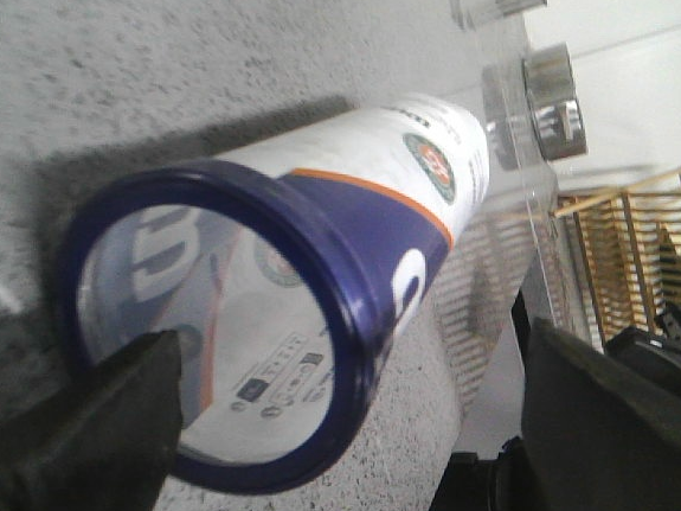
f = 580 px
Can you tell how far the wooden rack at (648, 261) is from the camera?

1.181 metres or so.

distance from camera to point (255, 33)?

That's 0.249 metres.

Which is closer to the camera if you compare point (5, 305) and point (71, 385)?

Point (71, 385) is closest.

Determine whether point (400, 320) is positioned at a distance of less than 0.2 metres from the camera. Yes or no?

yes

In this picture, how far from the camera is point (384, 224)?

Approximately 0.142 metres.

